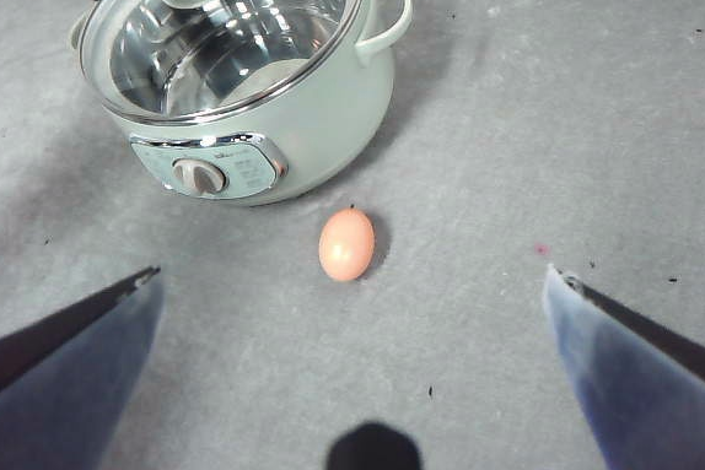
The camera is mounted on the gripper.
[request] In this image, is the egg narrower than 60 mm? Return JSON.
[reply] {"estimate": true}
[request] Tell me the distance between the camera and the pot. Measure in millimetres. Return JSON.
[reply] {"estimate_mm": 415}
